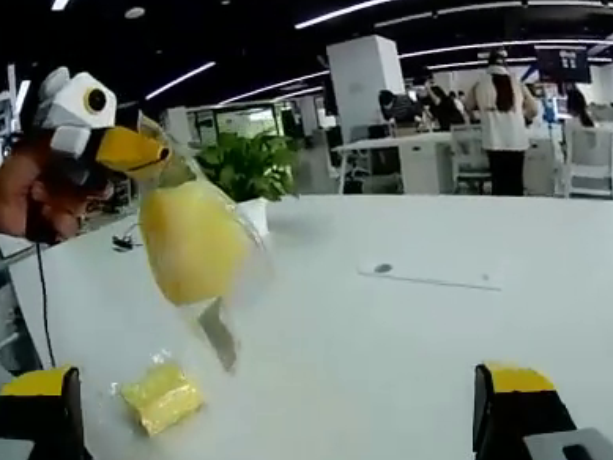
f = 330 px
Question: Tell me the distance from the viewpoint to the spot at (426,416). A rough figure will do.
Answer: ~30 cm

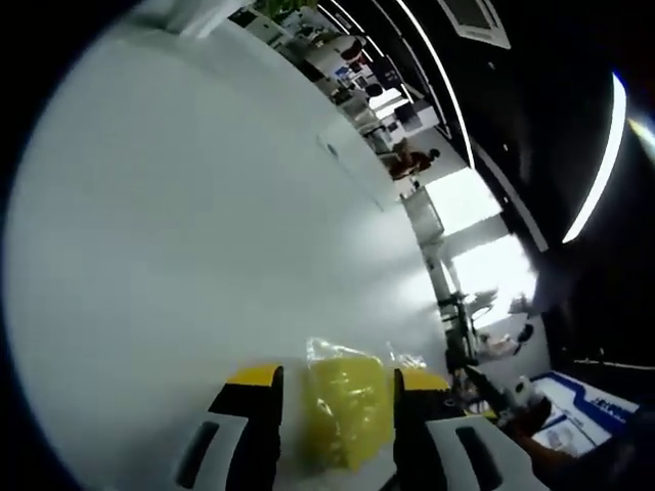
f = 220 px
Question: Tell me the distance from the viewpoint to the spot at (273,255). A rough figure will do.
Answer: ~18 cm

